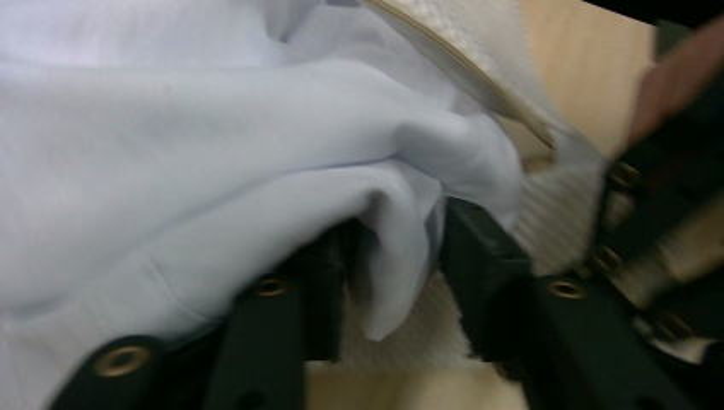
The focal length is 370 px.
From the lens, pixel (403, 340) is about 4.3 in away.
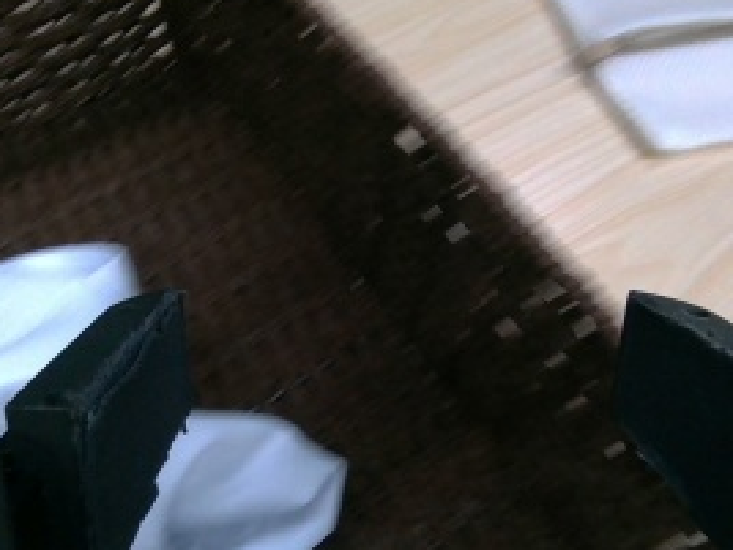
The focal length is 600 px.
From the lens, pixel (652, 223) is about 11.8 in away.
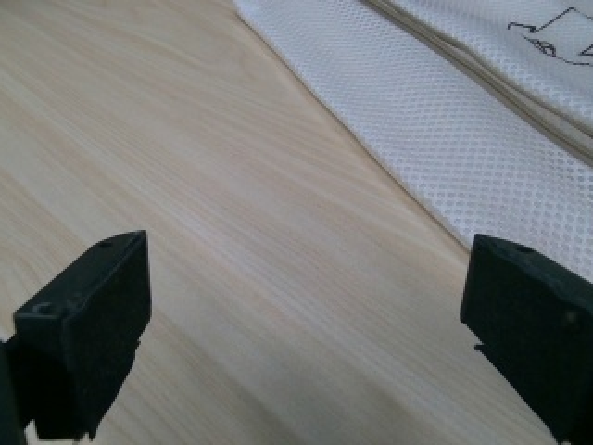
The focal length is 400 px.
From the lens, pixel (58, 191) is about 6.7 in away.
